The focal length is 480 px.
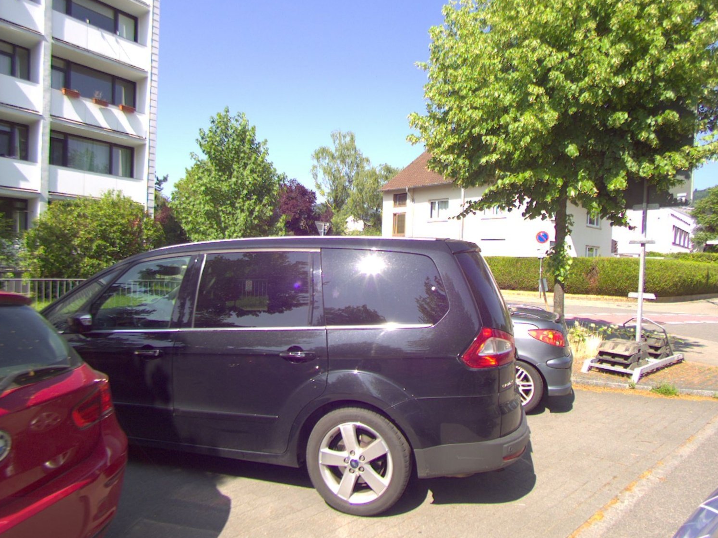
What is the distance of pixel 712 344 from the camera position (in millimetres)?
10471

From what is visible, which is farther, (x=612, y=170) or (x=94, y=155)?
(x=94, y=155)

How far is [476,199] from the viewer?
8620mm

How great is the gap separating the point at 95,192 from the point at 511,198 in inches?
630

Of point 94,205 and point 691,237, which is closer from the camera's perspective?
point 94,205

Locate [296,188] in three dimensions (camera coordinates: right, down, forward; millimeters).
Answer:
(-6319, -7722, 47383)

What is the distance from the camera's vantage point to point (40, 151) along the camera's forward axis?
16150 millimetres

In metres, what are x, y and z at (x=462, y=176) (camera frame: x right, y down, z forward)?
(1.80, -1.55, 8.45)

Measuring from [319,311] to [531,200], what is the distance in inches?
246

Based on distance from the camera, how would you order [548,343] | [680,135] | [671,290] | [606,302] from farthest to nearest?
[671,290] > [606,302] > [680,135] > [548,343]

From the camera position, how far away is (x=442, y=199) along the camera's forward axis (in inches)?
1328

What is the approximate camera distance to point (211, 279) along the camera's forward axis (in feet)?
10.8

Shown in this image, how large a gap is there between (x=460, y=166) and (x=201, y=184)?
10.2 m

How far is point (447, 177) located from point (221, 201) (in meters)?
10.3

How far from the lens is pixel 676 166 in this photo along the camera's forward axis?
7.19 metres

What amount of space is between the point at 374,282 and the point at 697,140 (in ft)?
19.4

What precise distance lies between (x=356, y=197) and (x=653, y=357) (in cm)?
4585

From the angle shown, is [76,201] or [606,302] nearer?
[76,201]

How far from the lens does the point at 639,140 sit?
24.3 feet

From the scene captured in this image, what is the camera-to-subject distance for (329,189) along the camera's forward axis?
179 ft

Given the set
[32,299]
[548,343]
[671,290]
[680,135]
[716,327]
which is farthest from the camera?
[671,290]

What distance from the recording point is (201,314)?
3172 millimetres

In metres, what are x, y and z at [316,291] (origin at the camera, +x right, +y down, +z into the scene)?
(-0.28, 0.14, 3.08)
